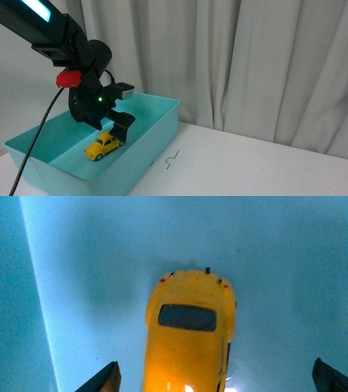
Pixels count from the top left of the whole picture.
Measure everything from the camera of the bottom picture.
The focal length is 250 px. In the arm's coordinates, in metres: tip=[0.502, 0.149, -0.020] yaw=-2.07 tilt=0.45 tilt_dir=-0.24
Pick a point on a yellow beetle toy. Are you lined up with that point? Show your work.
Yellow beetle toy: at (188, 358)
Where the gripper would land: (211, 363)
Gap right in the picture ≈ -0.010 m
Gap up in the picture ≈ 0.004 m
Picture right, in the arm's axes = (cos(yaw), sin(yaw)) = (cos(-2.07), sin(-2.07)) = (-0.479, -0.878)
Picture up, in the arm's axes = (-sin(yaw), cos(yaw)) = (0.878, -0.479)
Move = gap right × picture right + gap up × picture up = -0.010 × (-0.479, -0.878) + 0.004 × (0.878, -0.479) = (0.008, 0.007) m
New position = tip + move = (0.502, 0.149) + (0.008, 0.007) = (0.510, 0.156) m
Distance to move = √(0.008² + 0.007²) = 0.011 m
Lined up (within 0.02 m)? 0.011 < 0.02, so yes
